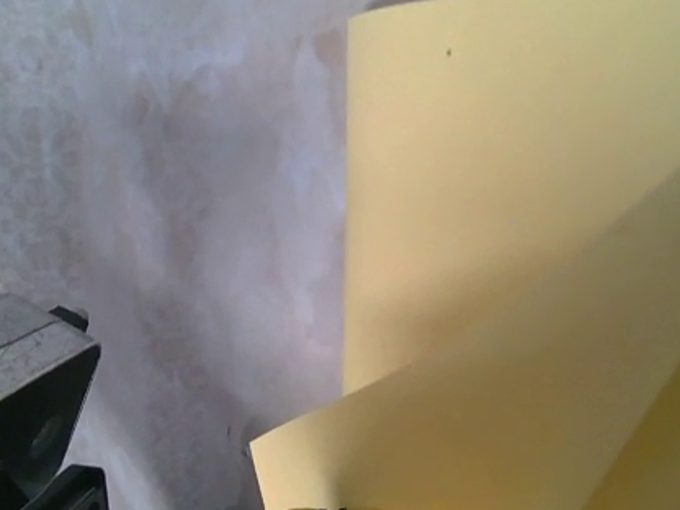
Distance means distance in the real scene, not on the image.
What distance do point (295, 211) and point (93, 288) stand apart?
152 mm

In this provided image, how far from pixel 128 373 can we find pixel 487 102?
186 mm

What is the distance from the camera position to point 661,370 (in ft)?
0.25

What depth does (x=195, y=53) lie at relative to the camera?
16.8 cm

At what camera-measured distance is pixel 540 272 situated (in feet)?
0.29

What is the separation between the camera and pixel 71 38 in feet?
0.82

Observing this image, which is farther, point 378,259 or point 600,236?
point 378,259

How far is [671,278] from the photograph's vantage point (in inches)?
2.94

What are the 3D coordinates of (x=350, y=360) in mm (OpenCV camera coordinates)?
(2, 21, 124)

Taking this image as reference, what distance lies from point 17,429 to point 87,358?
0.79 inches

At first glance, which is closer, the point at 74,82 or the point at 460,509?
the point at 460,509

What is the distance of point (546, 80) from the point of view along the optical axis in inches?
3.34

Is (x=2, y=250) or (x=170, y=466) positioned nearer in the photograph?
(x=170, y=466)

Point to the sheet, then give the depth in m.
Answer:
(541, 223), 0.087 m

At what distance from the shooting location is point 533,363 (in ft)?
0.29

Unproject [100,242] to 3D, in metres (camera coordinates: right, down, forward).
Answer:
(-0.092, -0.005, 0.247)

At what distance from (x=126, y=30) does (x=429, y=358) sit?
0.16 m

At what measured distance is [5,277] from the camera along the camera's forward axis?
40.6cm
